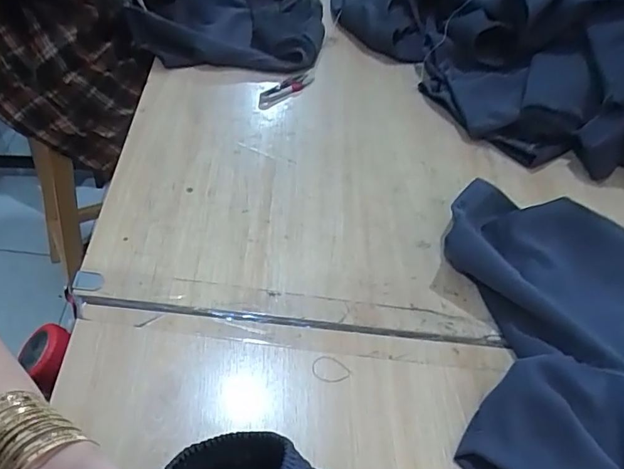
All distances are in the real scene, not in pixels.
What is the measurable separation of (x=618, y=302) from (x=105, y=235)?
0.521 meters

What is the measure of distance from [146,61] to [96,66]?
7.6 cm

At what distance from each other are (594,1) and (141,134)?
56.1cm

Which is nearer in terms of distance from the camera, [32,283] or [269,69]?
[269,69]

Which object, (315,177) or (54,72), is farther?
(54,72)

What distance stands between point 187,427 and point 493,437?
244 millimetres

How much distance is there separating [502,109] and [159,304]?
1.638ft

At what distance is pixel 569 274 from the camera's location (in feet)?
1.794

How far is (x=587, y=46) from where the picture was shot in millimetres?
688

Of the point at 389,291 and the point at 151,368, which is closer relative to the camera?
the point at 151,368

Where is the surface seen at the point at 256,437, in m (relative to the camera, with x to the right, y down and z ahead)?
(-0.037, 0.135, 0.308)

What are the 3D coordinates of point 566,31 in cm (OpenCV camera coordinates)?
(30.2, -24.2, 69.6)

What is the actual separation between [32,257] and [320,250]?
120.8 centimetres

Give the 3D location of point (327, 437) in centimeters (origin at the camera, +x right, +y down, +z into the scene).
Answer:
(1.2, 16.6, 38.8)

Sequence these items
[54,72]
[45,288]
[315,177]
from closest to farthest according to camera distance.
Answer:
[315,177]
[54,72]
[45,288]

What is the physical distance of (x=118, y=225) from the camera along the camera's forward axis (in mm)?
497

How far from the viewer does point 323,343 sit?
17.59 inches

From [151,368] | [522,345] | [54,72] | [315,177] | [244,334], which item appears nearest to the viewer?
[151,368]

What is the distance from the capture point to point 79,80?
0.695m

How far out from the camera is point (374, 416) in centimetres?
40.7

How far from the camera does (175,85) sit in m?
0.692

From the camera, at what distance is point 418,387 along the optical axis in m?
0.435

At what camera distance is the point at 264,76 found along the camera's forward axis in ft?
2.400
